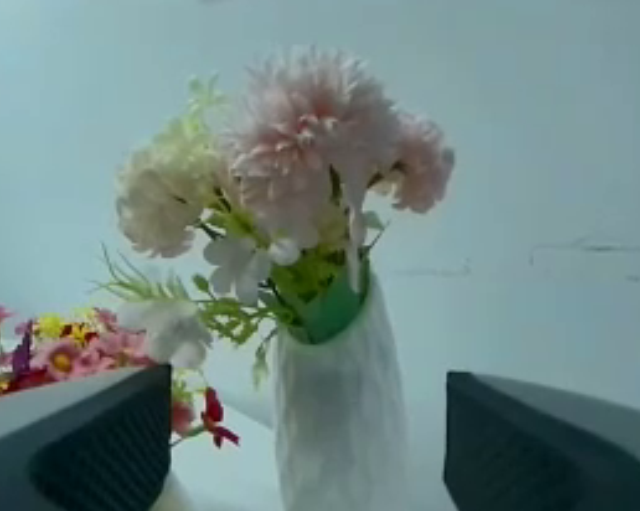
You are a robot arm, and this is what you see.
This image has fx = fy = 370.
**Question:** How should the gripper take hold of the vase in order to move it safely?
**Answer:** It should close gently around the body of the vase and keep it upright, so that the flowers do not tip it over.

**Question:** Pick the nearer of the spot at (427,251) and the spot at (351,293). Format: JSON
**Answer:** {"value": "spot at (351,293)"}

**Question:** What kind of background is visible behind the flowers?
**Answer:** A plain, pale wall

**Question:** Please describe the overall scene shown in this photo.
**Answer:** A white textured vase holding pale pink, cream and white flowers stands between the two dark jaws of a gripper. A second, more colourful bunch of flowers in red, pink, yellow and purple is partly visible at the lower left. The background is pale and plain.

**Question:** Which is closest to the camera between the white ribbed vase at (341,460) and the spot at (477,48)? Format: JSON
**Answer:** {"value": "white ribbed vase at (341,460)"}

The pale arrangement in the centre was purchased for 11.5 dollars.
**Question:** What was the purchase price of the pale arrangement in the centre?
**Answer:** The arrangement was purchased for 11.5 dollars.

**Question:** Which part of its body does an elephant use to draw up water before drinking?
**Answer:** An elephant uses its trunk to draw up water.

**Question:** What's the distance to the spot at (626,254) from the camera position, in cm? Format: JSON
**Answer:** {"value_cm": 23.5}

